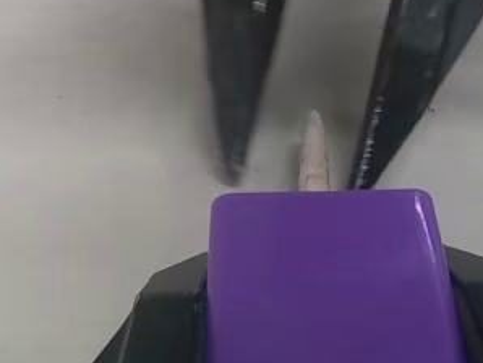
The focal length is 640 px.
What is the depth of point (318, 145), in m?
0.124
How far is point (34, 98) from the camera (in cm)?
13.6
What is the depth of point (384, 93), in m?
0.113
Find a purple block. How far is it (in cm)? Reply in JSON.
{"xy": [333, 318], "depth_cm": 7.4}
